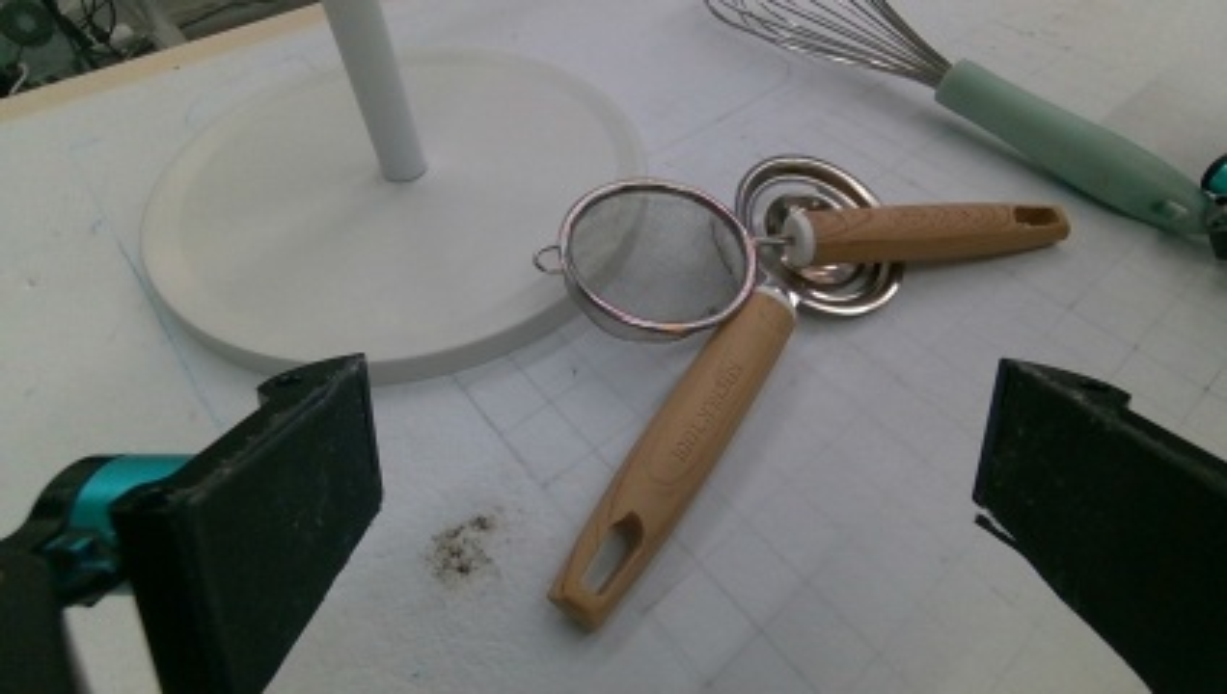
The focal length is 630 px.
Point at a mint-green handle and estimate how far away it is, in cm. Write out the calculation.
Pixel: (1072, 146)
Opposite edges: (1063, 178), (1091, 121)
Apparent size = √((1091 - 1063)² + (178 - 121)²) = 64 px
Real size ≈ 2.7 cm
Distance from the camera = focal length × real size / apparent size = 630 × 2.7 / 64 = 26.6 cm
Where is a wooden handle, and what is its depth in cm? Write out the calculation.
Pixel: (910, 232)
Opposite edges: (928, 205), (930, 257)
Apparent size = √((930 - 928)² + (257 - 205)²) = 52 px
Real size ≈ 2.0 cm
Distance from the camera = focal length × real size / apparent size = 630 × 2.0 / 52 = 24.2 cm
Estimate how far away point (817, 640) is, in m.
0.165
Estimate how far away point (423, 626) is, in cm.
16.7
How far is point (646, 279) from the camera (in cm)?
24.5
